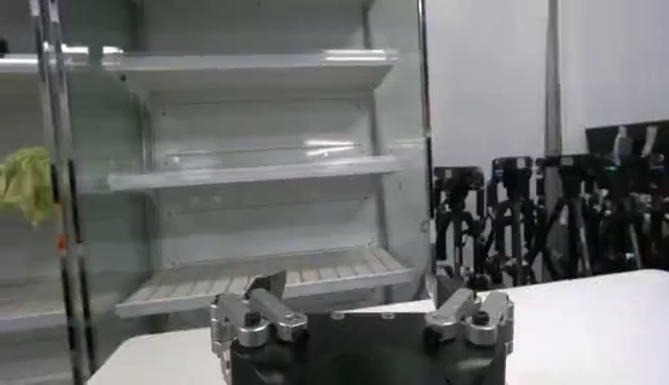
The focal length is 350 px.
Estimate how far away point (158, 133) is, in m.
1.335
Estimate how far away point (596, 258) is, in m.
1.329
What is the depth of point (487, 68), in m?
1.771
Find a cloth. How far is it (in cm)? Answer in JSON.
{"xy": [26, 194], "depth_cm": 89.4}
